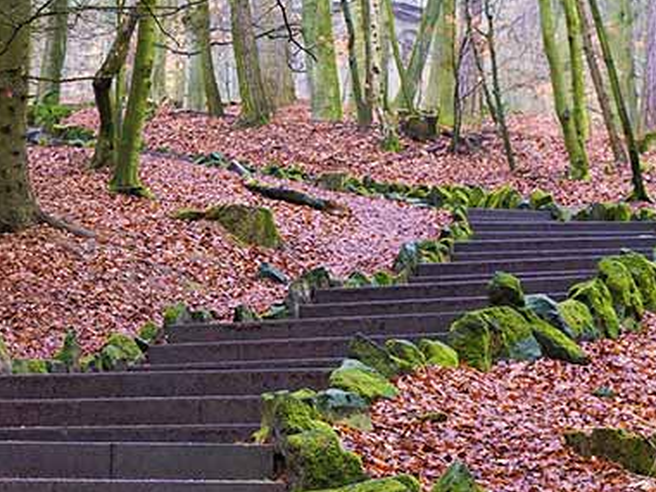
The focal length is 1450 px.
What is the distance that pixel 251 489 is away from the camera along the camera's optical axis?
7.68m

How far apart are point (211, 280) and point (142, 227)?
6.00 ft

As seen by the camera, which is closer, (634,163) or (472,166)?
(634,163)

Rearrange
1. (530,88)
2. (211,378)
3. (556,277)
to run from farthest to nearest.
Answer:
1. (530,88)
2. (556,277)
3. (211,378)

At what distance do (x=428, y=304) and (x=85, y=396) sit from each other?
13.3ft

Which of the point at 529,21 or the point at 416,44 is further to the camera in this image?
the point at 529,21

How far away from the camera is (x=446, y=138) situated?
28.9 meters

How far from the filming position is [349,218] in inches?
830

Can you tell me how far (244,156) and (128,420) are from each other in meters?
18.0

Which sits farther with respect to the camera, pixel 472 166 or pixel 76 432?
pixel 472 166

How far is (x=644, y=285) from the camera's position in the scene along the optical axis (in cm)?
1429

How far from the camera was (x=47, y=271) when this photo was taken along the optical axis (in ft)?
49.5

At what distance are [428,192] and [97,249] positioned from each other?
878 cm

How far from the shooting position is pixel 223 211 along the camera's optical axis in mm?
18417

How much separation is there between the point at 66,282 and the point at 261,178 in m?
9.02

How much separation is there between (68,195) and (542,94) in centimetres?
3424

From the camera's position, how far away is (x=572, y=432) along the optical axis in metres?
9.00

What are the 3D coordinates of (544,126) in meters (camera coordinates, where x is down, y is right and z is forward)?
(-2.96, 5.34, 36.39)

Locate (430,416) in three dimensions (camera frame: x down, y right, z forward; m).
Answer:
(1.07, 0.64, 9.22)

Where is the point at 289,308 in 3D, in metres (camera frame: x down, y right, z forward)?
(0.57, -0.36, 13.27)

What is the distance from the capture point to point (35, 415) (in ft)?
30.9

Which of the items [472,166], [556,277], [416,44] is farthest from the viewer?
[416,44]

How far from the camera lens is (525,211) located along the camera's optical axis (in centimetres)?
2155
